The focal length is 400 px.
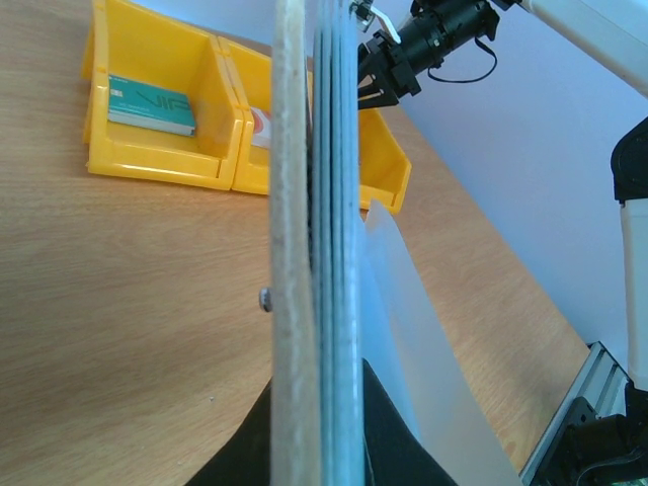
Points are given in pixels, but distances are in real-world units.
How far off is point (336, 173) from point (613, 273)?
782 millimetres

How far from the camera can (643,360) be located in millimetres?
383

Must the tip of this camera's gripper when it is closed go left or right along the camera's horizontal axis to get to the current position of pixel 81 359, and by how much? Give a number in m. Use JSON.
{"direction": "left", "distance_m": 0.152}

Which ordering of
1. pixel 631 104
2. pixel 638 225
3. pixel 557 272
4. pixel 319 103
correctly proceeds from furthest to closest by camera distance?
1. pixel 557 272
2. pixel 631 104
3. pixel 638 225
4. pixel 319 103

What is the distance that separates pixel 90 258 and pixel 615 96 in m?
0.773

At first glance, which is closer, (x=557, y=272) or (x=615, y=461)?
(x=615, y=461)

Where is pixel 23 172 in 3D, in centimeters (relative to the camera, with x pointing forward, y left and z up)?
(29.9, 22.6, 5.1)

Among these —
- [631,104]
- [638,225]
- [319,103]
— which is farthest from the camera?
[631,104]

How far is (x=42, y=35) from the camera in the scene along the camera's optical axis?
395 millimetres

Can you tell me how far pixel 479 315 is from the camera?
0.542m

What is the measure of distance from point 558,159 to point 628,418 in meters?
0.449

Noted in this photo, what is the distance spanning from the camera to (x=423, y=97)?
0.859 metres

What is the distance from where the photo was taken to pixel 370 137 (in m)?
0.559

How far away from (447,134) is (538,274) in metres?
0.334

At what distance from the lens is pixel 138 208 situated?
33.8 cm

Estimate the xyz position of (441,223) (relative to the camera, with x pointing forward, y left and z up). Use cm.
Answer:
(64.3, -19.6, 2.7)

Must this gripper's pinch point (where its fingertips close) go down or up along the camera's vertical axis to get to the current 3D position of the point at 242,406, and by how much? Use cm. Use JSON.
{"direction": "down", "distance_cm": 8.7}

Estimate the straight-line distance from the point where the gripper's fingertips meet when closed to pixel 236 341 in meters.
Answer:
0.235

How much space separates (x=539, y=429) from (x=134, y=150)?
20.79 inches

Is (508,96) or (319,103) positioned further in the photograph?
(508,96)

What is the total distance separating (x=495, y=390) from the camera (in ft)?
1.523

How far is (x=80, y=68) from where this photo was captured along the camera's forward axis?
1.303ft

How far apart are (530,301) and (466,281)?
0.164m

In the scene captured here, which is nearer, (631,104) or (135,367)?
(135,367)

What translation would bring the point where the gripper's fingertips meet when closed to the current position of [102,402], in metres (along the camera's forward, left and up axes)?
(0.146, 0.134, -0.066)

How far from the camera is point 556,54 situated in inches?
26.93

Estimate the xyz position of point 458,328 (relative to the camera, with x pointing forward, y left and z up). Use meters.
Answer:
(0.494, -0.172, -0.111)
